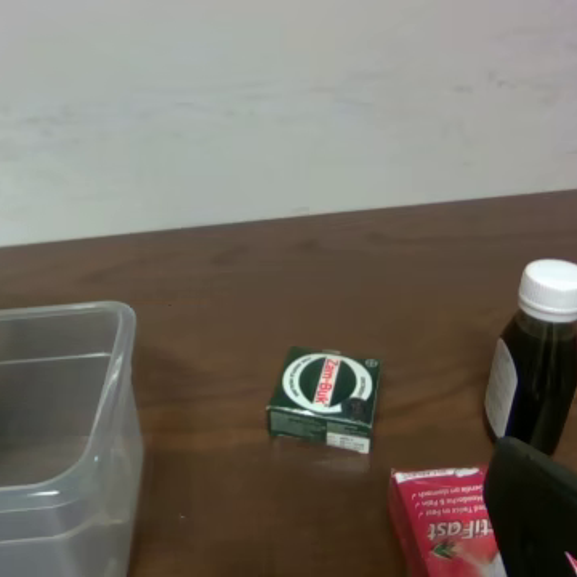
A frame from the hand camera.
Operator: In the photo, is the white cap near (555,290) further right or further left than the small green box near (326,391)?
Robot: right
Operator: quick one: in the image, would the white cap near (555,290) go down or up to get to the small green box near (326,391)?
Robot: down
